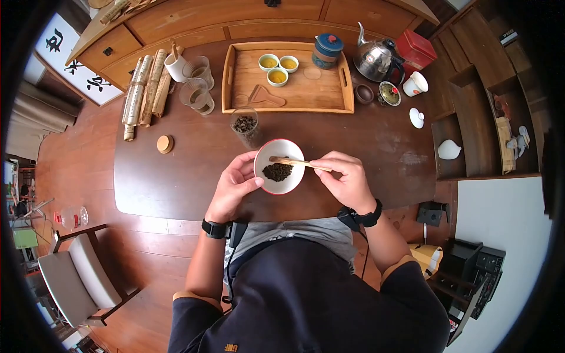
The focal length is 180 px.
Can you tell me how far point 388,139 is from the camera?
0.499 meters

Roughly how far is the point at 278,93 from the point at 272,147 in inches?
6.92

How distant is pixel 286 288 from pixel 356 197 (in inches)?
8.46

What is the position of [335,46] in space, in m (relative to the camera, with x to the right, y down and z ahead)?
(0.149, -0.345, 0.383)

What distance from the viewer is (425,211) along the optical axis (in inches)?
49.21

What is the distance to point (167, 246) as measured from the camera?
1.033 metres

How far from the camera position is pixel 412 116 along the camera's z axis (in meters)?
0.500

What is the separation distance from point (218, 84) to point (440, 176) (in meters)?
2.085

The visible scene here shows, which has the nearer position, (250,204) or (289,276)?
(289,276)

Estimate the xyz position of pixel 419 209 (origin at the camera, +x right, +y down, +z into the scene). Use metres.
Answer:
(1.252, 0.318, 1.261)

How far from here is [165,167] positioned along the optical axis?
0.461 m

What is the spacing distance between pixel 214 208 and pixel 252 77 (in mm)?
382

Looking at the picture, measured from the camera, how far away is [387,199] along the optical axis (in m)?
0.491

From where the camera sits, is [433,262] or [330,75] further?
[433,262]

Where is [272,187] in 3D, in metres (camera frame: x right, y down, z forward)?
(-0.018, 0.029, 0.415)

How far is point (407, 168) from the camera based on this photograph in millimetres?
501

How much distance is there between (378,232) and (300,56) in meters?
0.550

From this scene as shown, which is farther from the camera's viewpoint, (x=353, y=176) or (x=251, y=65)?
(x=251, y=65)

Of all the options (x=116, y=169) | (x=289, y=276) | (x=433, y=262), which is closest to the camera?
(x=289, y=276)

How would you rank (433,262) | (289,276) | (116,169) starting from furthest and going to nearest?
1. (433,262)
2. (116,169)
3. (289,276)

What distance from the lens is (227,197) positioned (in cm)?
34.8

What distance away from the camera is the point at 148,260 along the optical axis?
3.215 ft

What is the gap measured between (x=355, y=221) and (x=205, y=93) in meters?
0.473
